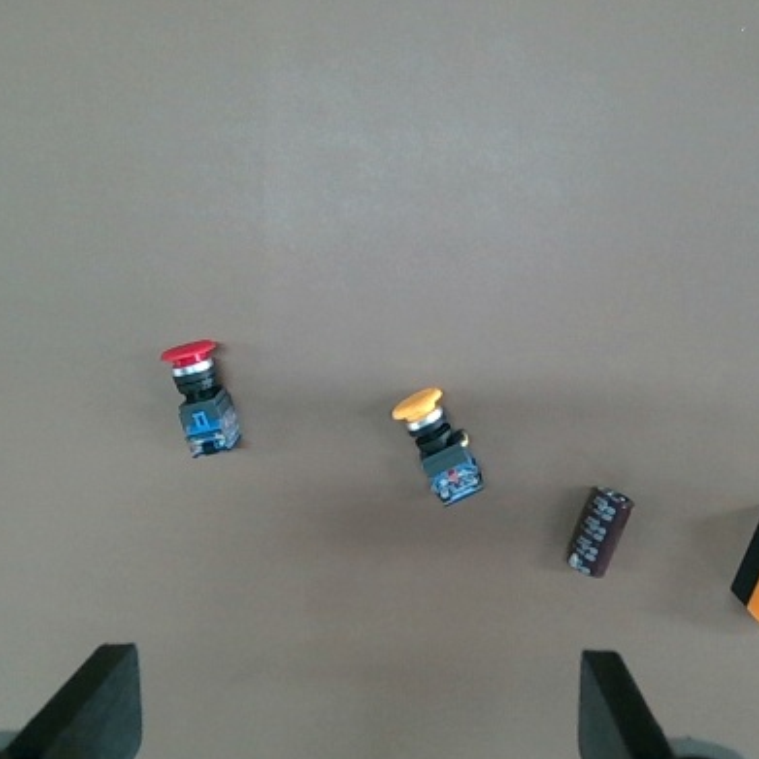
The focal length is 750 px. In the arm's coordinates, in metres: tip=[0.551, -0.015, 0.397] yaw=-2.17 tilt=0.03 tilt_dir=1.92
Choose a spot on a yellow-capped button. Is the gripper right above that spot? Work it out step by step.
Yellow-capped button: at (418, 406)
Where the gripper would land: (405, 404)
Gap right in the picture ≈ 0.009 m
Gap up in the picture ≈ 0.000 m
Picture right, in the arm's axes = (cos(yaw), sin(yaw)) = (cos(-2.17), sin(-2.17)) = (-0.564, -0.826)
Picture up, in the arm's axes = (-sin(yaw), cos(yaw)) = (0.826, -0.564)
Move = gap right × picture right + gap up × picture up = 0.009 × (-0.564, -0.826) + 0.000 × (0.826, -0.564) = (-0.005, -0.007) m
Goal = tip + move = (0.551, -0.015) + (-0.005, -0.007) = (0.546, -0.022) m
Length of the move = √((-0.005)² + (-0.007)²) = 0.009 m
Lined up (within 0.02 m)? 0.009 < 0.02, so yes
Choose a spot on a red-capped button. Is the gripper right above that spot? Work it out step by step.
Red-capped button: at (198, 352)
Where the gripper would land: (405, 404)
Gap right in the picture ≈ -0.143 m
Gap up in the picture ≈ 0.041 m
Picture right, in the arm's axes = (cos(yaw), sin(yaw)) = (cos(-2.17), sin(-2.17)) = (-0.564, -0.826)
Picture up, in the arm's axes = (-sin(yaw), cos(yaw)) = (0.826, -0.564)
Move = gap right × picture right + gap up × picture up = -0.143 × (-0.564, -0.826) + 0.041 × (0.826, -0.564) = (0.115, 0.095) m
Goal = tip + move = (0.551, -0.015) + (0.115, 0.095) = (0.666, 0.080) m
Length of the move = √(0.115² + 0.095²) = 0.149 m
Lined up (within 0.02 m)? 0.149 ≥ 0.02, so no
